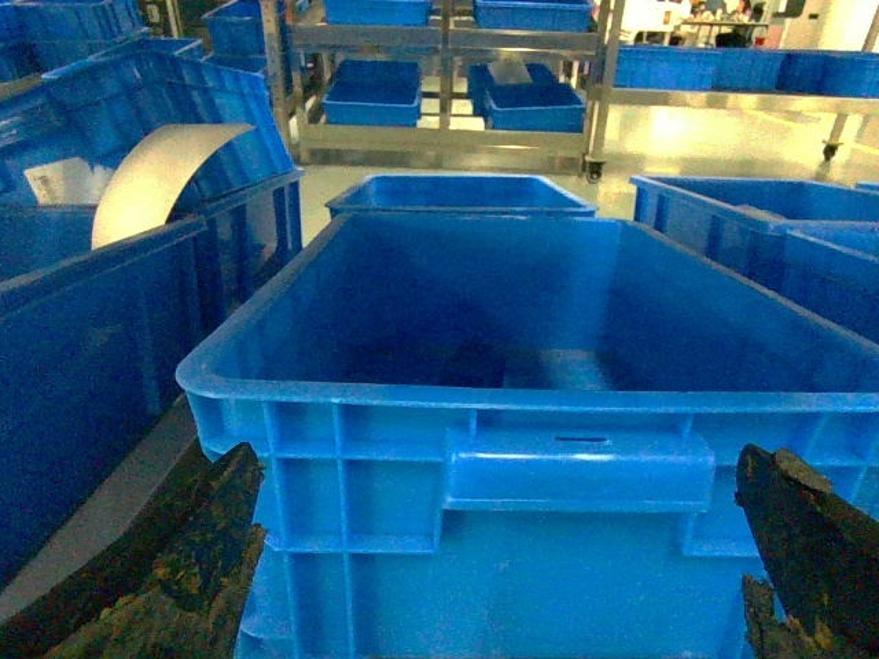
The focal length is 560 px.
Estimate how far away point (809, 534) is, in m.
0.082
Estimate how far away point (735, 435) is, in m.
0.216
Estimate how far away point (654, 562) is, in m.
0.243
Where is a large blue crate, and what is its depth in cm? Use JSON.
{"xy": [426, 192], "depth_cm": 101.9}
